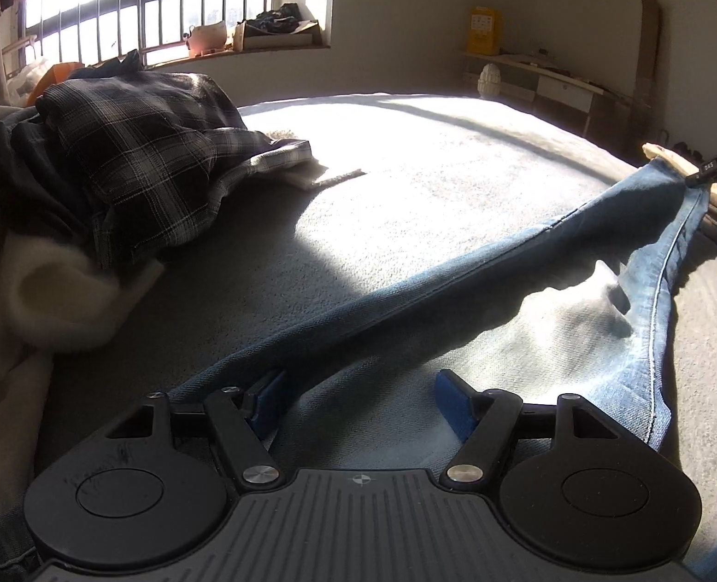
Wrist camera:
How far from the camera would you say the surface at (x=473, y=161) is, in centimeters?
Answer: It's roughly 43.6 cm from the lens.
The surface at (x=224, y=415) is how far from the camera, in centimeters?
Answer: Maybe 8.7 cm.
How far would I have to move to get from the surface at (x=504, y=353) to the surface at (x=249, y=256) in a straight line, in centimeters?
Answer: Best guess: 18.3 cm.
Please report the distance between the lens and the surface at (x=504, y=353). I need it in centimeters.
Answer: Depth: 18.3 cm.
